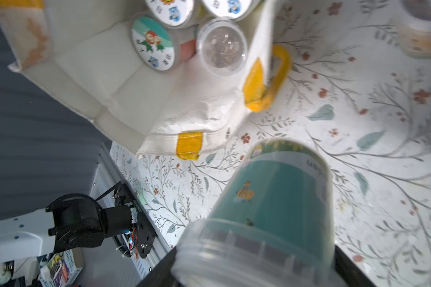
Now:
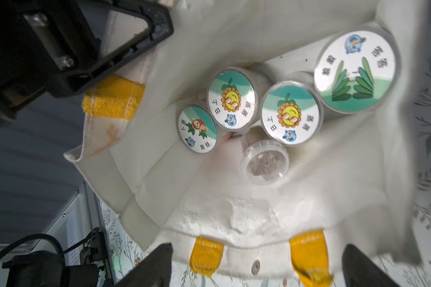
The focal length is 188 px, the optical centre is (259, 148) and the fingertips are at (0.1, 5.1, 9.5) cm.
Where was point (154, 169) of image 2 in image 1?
[122, 89]
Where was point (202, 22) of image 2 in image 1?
out of view
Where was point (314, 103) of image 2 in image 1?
out of view
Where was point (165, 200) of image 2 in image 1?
[144, 114]
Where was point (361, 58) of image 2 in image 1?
out of view
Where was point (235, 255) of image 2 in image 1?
[213, 136]
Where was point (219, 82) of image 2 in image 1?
out of view
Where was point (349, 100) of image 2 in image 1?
out of view
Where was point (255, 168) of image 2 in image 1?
[214, 58]
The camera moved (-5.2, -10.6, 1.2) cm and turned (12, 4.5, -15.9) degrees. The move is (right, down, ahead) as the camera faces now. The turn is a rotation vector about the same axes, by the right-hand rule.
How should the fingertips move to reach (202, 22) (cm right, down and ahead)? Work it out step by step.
Same point in image 1: out of view, so can't triangulate
Estimated depth ≈ 14.2 cm
Right of the camera ≈ -4.3 cm
Down from the camera ≈ -8.9 cm
From the fingertips = (right, down, depth) - fingertips = (-4.3, -8.9, 14.2) - (0.1, 5.1, 9.5) = (-4.4, -14.0, 4.7) cm
Between the fingers? no
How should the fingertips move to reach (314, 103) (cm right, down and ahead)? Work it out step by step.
Same point in image 1: out of view, so can't triangulate
Estimated depth ≈ 22.6 cm
Right of the camera ≈ 6.7 cm
Down from the camera ≈ -5.1 cm
From the fingertips = (right, down, depth) - fingertips = (6.7, -5.1, 22.6) - (0.1, 5.1, 9.5) = (6.6, -10.2, 13.1) cm
Between the fingers? no
